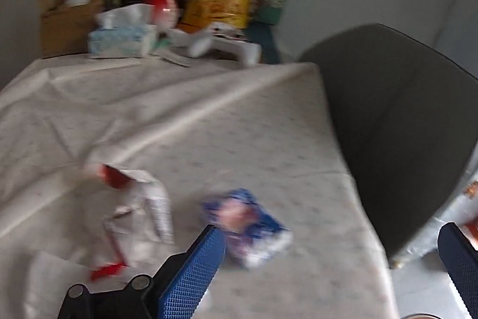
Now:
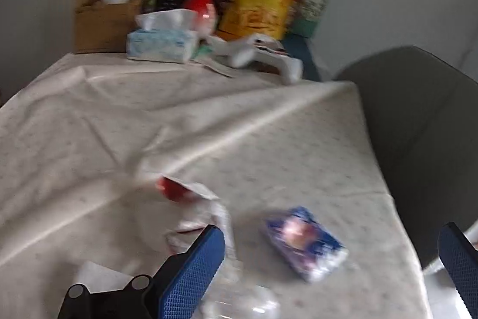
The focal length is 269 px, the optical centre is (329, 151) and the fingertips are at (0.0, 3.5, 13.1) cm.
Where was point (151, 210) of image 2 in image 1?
[96, 198]
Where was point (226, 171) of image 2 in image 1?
[171, 157]
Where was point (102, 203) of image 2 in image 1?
[57, 196]
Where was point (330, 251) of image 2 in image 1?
[270, 234]
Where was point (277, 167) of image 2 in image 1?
[224, 150]
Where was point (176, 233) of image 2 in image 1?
[113, 218]
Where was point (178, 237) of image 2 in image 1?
[115, 222]
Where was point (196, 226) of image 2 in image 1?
[128, 210]
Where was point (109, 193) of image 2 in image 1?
[62, 186]
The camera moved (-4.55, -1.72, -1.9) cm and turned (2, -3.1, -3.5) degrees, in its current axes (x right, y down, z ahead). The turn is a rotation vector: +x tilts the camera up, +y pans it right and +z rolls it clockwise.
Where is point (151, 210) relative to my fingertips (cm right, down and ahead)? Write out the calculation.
Same point in image 1: (96, 198)
Lens distortion: too large to triangulate
Depth ≈ 21.7 cm
Right of the camera ≈ -17.5 cm
Down from the camera ≈ 5.7 cm
Offset = (right, down, depth) − fingertips = (-17.5, 5.7, 21.7) − (0.0, 3.5, 13.1) = (-17.5, 2.2, 8.6) cm
Would closing now pinch that exact spot? no
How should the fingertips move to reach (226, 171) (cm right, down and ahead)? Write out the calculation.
Same point in image 1: (171, 157)
Lens distortion: too large to triangulate
Depth ≈ 29.8 cm
Right of the camera ≈ -12.2 cm
Down from the camera ≈ 2.3 cm
Offset = (right, down, depth) − fingertips = (-12.2, 2.3, 29.8) − (0.0, 3.5, 13.1) = (-12.2, -1.2, 16.7) cm
Would closing now pinch that exact spot? no
